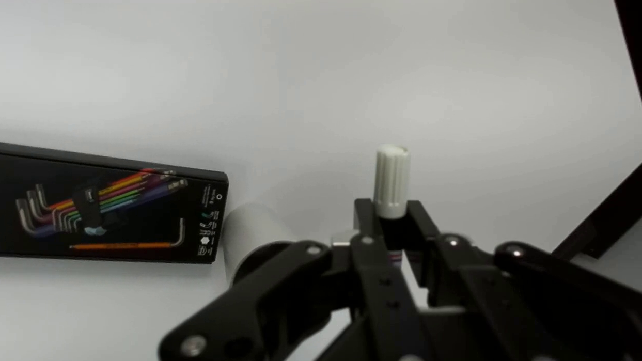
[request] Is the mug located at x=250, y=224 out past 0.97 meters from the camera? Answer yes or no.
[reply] No.
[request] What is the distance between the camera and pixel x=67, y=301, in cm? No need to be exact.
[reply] 40 centimeters, roughly.
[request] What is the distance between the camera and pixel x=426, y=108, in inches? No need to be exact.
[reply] Its depth is about 19 inches.
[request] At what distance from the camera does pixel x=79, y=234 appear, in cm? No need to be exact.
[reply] Somewhere near 36 centimeters.
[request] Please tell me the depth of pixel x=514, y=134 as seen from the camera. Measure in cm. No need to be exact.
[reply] The camera is 56 centimeters from pixel x=514, y=134.
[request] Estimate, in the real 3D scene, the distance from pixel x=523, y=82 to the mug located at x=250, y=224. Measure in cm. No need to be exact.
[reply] approx 43 centimeters
